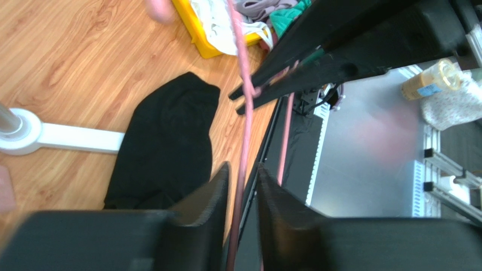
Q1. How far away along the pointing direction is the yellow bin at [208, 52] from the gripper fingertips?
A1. 35 centimeters from the fingertips.

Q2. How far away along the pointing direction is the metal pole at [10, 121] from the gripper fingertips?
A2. 11 centimeters from the fingertips.

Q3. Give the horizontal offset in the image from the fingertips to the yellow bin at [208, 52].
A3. 7 centimeters left or so.

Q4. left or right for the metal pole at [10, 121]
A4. Pretty sure it's left.

